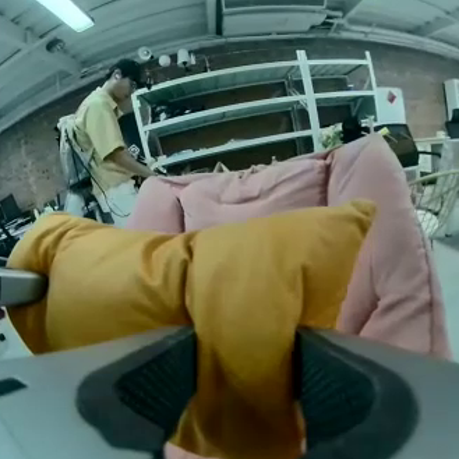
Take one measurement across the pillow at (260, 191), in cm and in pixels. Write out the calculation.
Physical span: about 34.8 cm
Edges: (182, 206), (326, 180)
Apparent span = sqrt((326 - 182)^2 + (206 - 180)^2) = 146 px
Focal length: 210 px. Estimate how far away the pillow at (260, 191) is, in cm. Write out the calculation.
Depth = focal length * physical span / apparent span = 210 * 34.8 / 146 = 50.1 cm
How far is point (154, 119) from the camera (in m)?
2.18
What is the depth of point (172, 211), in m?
0.53
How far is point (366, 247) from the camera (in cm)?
30.5
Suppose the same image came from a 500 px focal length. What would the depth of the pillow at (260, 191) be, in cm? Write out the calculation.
Depth = focal length * physical span / apparent span = 500 * 34.8 / 146 = 119.2 cm
